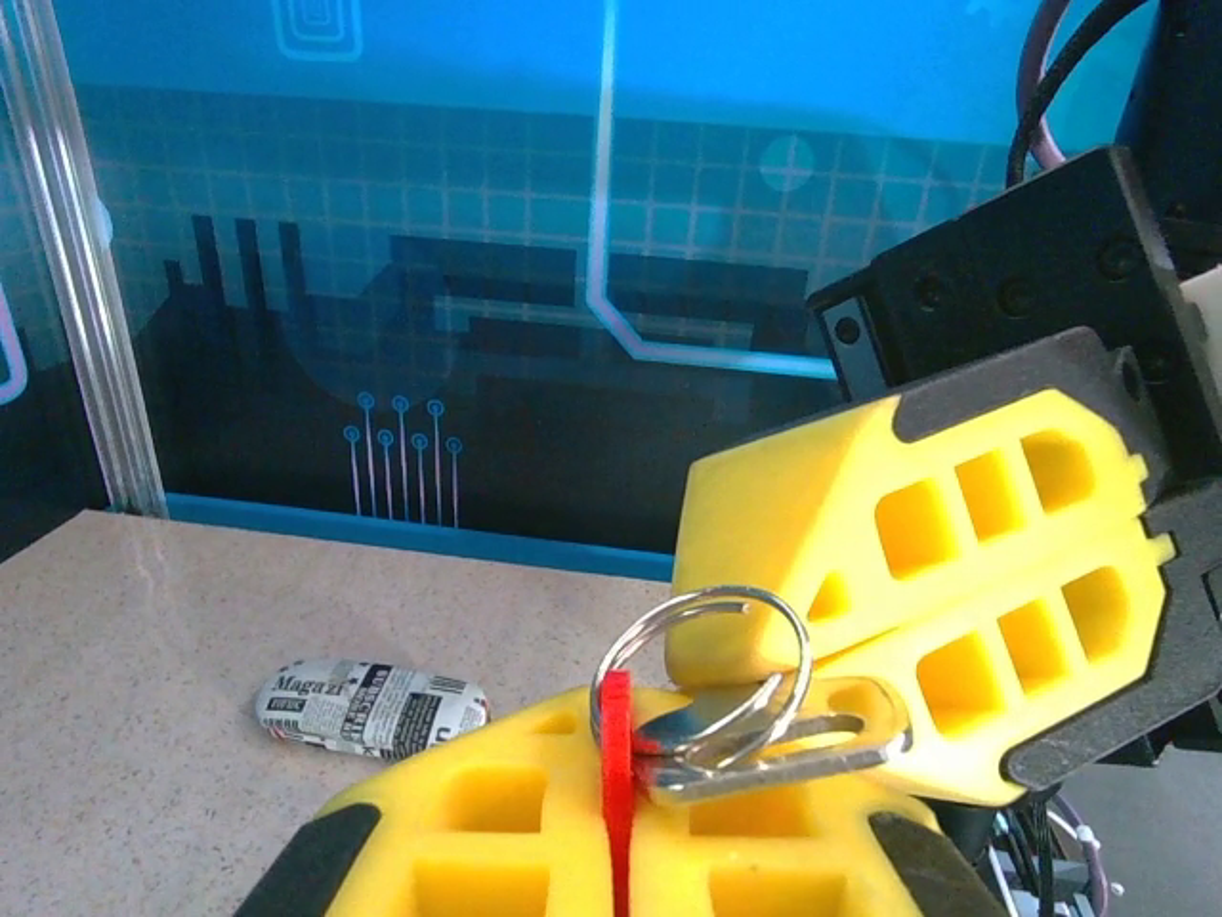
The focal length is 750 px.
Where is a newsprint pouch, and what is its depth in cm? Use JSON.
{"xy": [369, 702], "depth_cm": 50.2}
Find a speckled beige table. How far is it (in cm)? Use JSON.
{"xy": [134, 650], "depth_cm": 58.5}
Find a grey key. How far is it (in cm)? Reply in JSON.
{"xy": [812, 749], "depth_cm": 7.1}
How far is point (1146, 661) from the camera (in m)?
0.092
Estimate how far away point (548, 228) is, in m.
0.654
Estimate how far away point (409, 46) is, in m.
0.605
